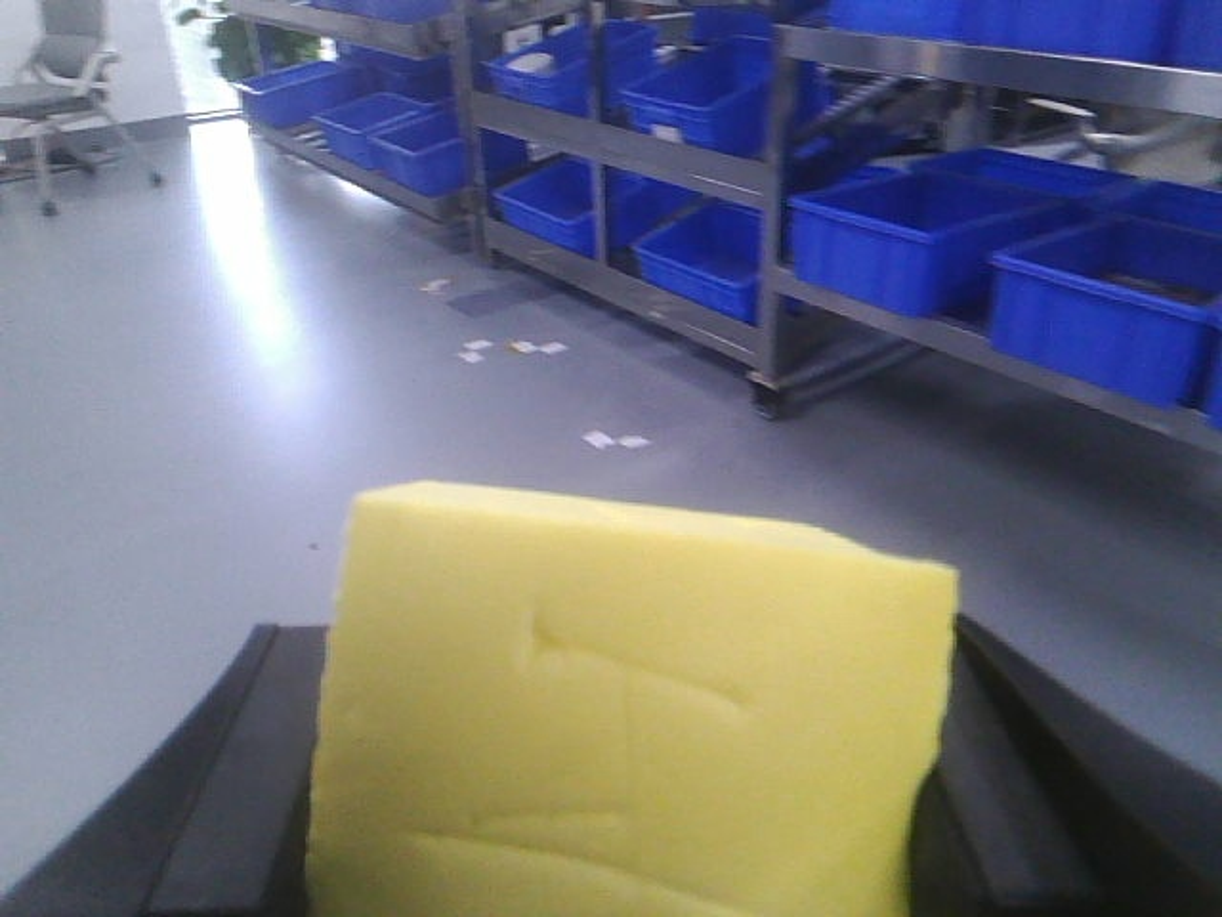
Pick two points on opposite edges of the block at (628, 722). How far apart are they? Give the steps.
Real size: about 5.9 cm
Endpoints: (322, 693), (938, 752)
Size in pixels = sqrt((938 - 322)^2 + (752 - 693)^2) = 619 px
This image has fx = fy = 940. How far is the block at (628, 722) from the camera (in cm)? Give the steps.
Depth = focal length * real size / size in pixels = 940 * 5.9 / 619 = 9.0 cm
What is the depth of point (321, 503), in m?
1.989
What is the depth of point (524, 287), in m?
3.023
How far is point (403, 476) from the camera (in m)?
2.074
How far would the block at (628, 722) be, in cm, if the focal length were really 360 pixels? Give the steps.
Depth = focal length * real size / size in pixels = 360 * 5.9 / 619 = 3.4 cm
